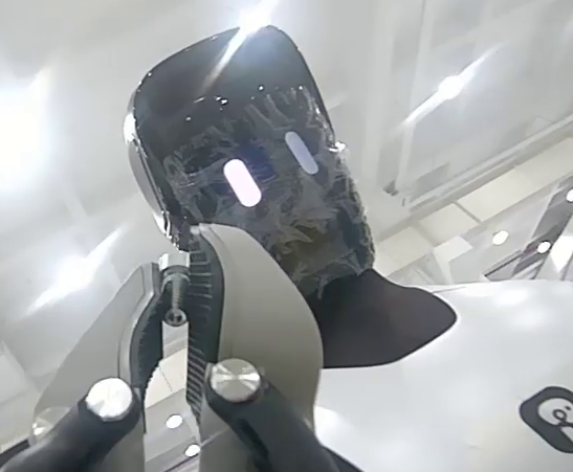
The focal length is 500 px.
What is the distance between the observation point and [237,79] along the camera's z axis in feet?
1.25

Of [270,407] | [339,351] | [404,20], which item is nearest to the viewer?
[270,407]

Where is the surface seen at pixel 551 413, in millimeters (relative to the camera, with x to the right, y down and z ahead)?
(126, 86, 270)

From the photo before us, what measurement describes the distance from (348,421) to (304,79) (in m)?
0.24

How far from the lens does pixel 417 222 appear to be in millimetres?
5908

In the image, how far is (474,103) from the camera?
17.427 feet

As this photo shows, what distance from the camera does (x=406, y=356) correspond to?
32.8cm

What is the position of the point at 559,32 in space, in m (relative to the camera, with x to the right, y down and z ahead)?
(2.397, -1.794, 5.163)

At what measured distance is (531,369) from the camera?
29.5 centimetres

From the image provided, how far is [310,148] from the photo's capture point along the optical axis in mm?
382

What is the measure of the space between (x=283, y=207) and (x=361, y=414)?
5.77 inches

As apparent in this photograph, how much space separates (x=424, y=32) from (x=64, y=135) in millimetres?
2998

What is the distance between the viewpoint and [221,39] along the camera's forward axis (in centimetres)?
38.5

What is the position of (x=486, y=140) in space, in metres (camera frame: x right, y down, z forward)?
(1.985, -0.941, 5.693)

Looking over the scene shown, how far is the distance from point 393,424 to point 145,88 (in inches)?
11.04

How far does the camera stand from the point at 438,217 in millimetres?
5884

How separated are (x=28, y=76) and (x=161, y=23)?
1036mm

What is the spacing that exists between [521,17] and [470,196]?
181.0 centimetres

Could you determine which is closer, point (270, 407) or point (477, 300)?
point (270, 407)

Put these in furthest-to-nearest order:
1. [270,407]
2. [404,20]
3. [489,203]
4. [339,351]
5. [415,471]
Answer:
1. [489,203]
2. [404,20]
3. [339,351]
4. [415,471]
5. [270,407]

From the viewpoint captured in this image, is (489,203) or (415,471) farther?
(489,203)

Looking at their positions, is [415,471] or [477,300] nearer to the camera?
[415,471]

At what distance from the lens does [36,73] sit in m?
3.38
